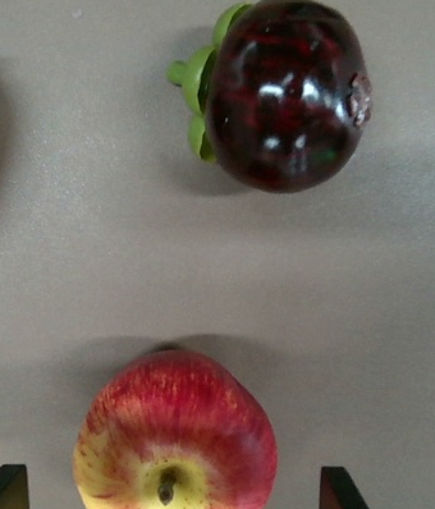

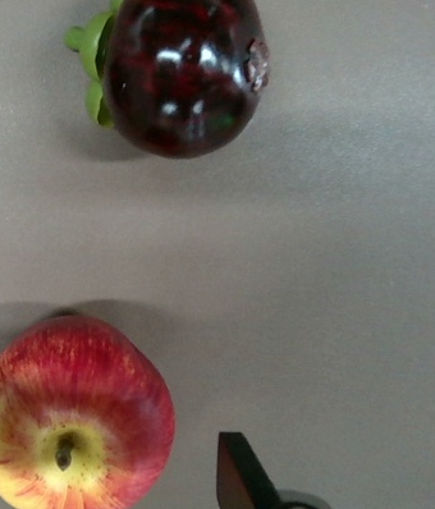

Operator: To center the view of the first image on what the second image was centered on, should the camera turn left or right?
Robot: Right.
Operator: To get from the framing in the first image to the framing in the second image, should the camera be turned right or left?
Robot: Right.
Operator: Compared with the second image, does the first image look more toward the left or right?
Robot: Left.
